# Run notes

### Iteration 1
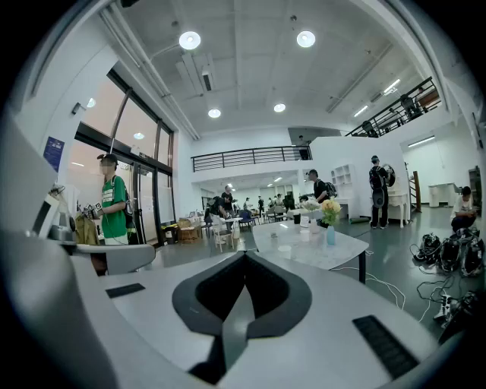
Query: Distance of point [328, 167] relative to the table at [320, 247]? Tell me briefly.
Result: 472 centimeters or so.
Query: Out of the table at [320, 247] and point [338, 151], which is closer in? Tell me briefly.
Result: Closer: the table at [320, 247]
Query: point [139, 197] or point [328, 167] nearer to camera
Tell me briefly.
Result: Point [139, 197] is nearer the lens.

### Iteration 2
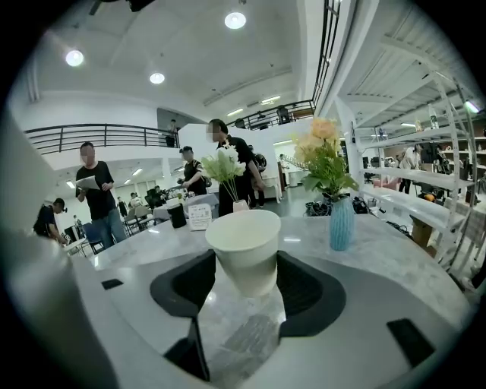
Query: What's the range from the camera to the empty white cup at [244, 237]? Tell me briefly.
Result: Estimated at 8 centimeters.
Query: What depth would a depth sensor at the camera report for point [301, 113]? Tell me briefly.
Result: Looks like 392 centimeters.
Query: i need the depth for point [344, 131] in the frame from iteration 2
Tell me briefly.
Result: 179 centimeters.
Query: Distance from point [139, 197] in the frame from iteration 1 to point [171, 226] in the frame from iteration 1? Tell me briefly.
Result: Approximately 139 centimeters.

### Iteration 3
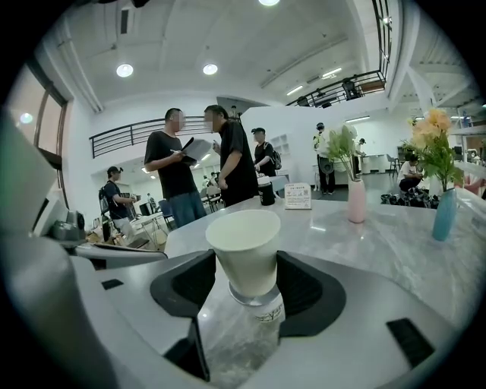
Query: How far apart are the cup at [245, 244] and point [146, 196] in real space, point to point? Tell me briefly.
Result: 579 centimeters
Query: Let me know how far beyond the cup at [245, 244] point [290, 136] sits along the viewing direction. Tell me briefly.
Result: Estimated 323 centimeters.
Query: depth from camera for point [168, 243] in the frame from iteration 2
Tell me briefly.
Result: I'd say 41 centimeters.

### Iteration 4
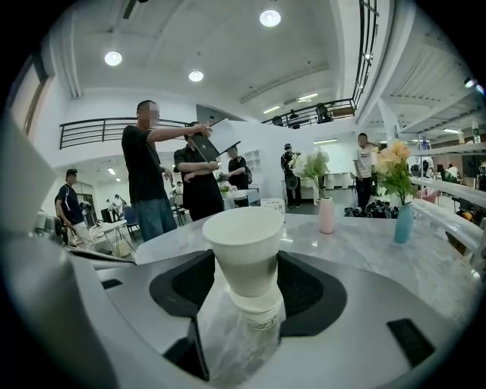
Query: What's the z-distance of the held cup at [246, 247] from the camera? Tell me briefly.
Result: Looks like 7 centimeters.
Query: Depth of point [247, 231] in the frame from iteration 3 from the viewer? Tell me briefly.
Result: I'd estimate 9 centimeters.
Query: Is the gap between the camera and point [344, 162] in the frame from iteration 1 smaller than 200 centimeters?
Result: No
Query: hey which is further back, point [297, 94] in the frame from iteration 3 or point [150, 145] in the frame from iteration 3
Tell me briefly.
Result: Farther: point [297, 94] in the frame from iteration 3
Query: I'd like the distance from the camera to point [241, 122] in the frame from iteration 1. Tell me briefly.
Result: I'd estimate 529 centimeters.
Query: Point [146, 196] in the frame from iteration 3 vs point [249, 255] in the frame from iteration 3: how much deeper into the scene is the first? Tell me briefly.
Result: Depth difference is 393 centimeters.
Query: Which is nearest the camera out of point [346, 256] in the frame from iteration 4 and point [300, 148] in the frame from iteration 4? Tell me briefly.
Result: Point [346, 256] in the frame from iteration 4 sits closer.
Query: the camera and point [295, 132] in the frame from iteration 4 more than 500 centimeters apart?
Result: No
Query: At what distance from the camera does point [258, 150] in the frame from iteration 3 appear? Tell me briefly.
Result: I'd say 204 centimeters.
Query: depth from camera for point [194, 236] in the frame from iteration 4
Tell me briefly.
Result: It's 51 centimeters away.
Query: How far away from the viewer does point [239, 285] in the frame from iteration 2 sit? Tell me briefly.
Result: It's about 9 centimeters away.
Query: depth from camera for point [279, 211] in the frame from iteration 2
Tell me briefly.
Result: Depth: 262 centimeters.
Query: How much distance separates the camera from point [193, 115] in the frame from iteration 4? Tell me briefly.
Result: Around 417 centimeters.
